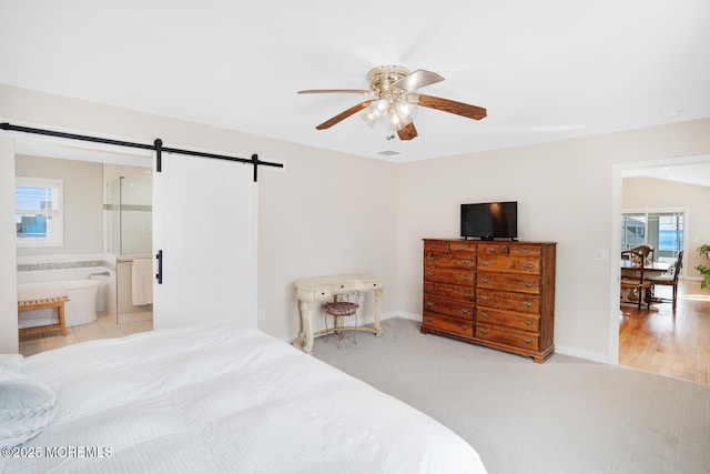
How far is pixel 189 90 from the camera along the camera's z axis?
273cm

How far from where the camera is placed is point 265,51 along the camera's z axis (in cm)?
212

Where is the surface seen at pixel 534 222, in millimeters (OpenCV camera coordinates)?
(2157, -174, 4277)

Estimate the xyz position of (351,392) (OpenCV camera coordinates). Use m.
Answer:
(-0.02, 0.68, 1.57)

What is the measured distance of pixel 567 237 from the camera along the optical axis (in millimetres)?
4027

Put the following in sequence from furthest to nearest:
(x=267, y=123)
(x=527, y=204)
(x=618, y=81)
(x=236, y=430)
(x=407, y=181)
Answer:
(x=407, y=181), (x=527, y=204), (x=267, y=123), (x=618, y=81), (x=236, y=430)

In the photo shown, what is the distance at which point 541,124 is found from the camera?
11.5ft

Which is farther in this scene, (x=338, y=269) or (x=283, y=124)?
(x=338, y=269)

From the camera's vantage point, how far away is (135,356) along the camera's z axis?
1.92 meters

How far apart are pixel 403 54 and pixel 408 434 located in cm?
199

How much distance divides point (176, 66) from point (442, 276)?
355 centimetres

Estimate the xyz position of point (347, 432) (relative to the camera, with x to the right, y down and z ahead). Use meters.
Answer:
(-0.03, 0.70, 1.27)

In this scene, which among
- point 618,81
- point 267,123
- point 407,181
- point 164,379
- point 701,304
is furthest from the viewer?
point 701,304

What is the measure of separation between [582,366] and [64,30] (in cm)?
492

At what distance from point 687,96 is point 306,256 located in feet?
12.6

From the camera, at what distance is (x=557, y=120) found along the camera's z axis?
336cm

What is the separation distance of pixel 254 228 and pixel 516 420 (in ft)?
9.90

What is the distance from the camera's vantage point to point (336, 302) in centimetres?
449

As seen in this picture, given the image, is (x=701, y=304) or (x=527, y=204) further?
(x=701, y=304)

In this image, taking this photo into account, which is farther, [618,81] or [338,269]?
[338,269]

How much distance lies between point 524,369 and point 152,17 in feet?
13.3

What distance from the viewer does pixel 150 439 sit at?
123 centimetres

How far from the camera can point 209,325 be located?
98.3 inches
